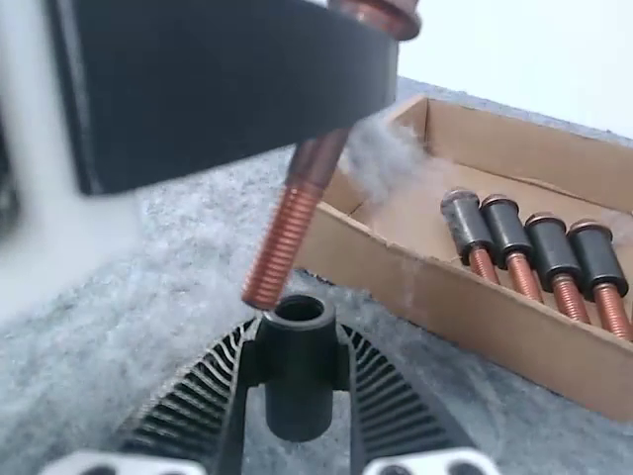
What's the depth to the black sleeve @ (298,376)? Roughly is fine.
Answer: 110 millimetres
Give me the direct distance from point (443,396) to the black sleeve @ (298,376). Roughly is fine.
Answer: 82 millimetres
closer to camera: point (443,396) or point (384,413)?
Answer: Point (384,413)
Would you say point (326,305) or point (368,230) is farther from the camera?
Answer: Point (368,230)
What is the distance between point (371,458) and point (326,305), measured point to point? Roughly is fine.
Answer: 45 millimetres
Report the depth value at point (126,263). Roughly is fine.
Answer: 209 millimetres
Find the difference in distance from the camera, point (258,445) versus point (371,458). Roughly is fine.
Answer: 72 millimetres
